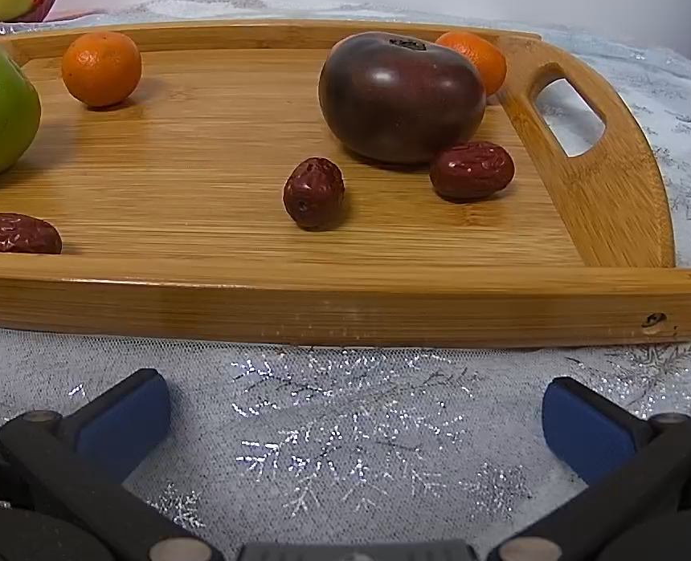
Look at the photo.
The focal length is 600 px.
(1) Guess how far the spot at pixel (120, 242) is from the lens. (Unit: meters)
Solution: ~0.192 m
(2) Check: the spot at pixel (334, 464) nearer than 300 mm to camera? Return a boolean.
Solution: True
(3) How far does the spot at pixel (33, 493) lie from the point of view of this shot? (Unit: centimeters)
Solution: ~7.4 cm
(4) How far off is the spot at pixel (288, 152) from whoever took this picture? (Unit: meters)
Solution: ~0.242 m
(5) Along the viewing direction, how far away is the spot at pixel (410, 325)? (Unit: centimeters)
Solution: ~15.7 cm
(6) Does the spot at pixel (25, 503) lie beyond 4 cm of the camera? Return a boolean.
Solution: True
